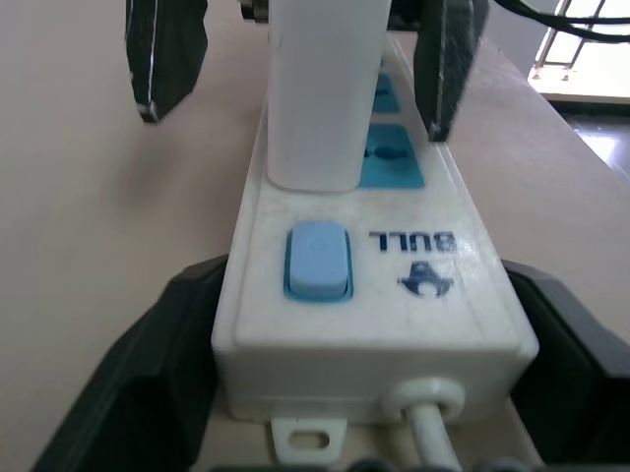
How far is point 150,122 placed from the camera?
4.09 inches

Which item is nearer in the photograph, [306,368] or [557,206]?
[306,368]

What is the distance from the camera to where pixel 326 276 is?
0.241 feet

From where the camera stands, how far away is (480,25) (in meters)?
0.093

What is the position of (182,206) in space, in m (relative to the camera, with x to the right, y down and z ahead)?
(-0.043, -0.011, 0.128)

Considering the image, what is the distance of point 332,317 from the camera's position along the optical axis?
7.0cm

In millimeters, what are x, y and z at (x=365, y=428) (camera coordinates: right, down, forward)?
(11, 42, 85)

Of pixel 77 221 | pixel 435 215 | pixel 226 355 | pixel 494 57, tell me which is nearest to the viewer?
pixel 226 355

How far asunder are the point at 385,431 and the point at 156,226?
3.42 inches

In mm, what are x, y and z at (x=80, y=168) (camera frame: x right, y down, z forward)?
(-84, -25, 137)

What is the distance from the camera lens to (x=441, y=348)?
0.067 m

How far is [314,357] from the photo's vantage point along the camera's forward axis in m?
0.068

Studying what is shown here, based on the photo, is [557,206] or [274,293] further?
[557,206]

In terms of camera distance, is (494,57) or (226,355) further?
(494,57)

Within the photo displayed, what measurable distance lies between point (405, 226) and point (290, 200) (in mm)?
28

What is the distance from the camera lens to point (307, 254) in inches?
3.05

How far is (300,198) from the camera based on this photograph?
9.5 centimetres

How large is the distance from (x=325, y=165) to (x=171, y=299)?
0.046m

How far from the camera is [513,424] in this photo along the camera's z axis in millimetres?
87

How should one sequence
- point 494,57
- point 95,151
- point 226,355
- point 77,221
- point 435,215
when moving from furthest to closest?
point 494,57 → point 95,151 → point 77,221 → point 435,215 → point 226,355

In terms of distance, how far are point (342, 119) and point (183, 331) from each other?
5.5 centimetres

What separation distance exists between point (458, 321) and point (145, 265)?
84 millimetres

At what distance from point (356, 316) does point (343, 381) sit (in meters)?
0.013
